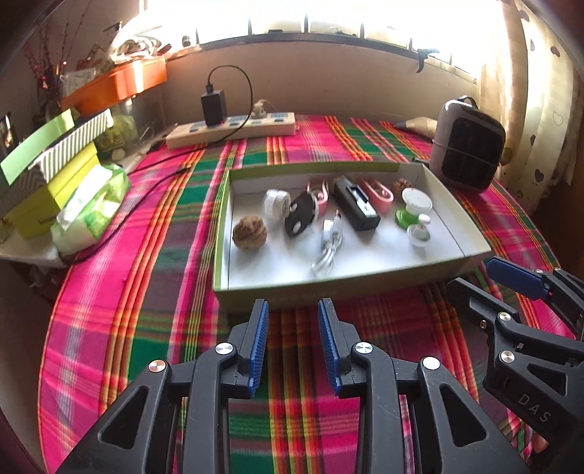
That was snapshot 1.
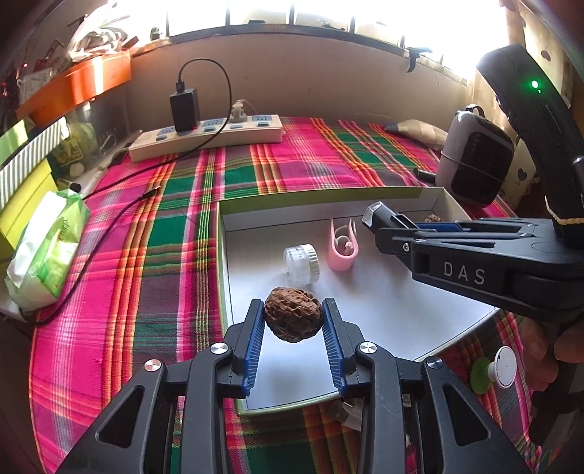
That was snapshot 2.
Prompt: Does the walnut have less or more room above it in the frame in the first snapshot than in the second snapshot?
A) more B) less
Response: B

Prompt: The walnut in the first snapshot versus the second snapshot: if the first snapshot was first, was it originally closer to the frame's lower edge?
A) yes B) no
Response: B

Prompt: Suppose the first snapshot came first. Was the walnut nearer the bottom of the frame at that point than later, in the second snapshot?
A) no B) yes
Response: A

